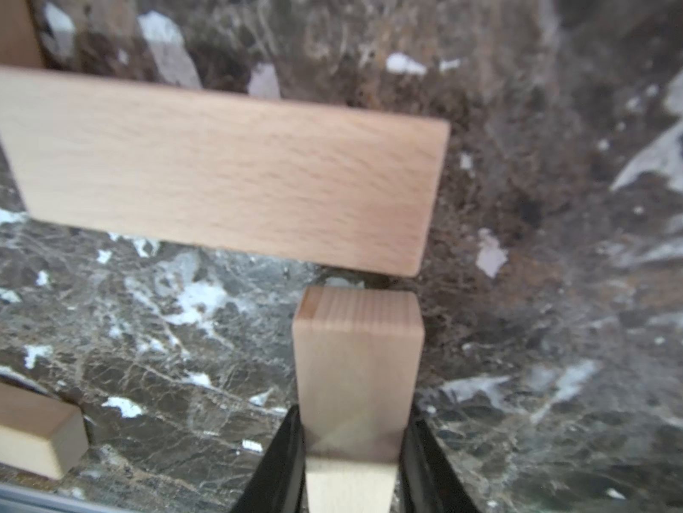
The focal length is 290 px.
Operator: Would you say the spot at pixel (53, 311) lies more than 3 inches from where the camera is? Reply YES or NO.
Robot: YES
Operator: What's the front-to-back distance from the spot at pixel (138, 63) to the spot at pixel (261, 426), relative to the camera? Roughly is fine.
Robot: 2 inches
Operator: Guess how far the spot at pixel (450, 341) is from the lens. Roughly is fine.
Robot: 3 inches
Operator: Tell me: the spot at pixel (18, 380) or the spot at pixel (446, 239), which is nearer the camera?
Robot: the spot at pixel (446, 239)
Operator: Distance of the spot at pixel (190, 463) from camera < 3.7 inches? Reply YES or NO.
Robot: NO
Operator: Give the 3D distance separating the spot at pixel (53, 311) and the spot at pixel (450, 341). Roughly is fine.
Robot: 5 inches
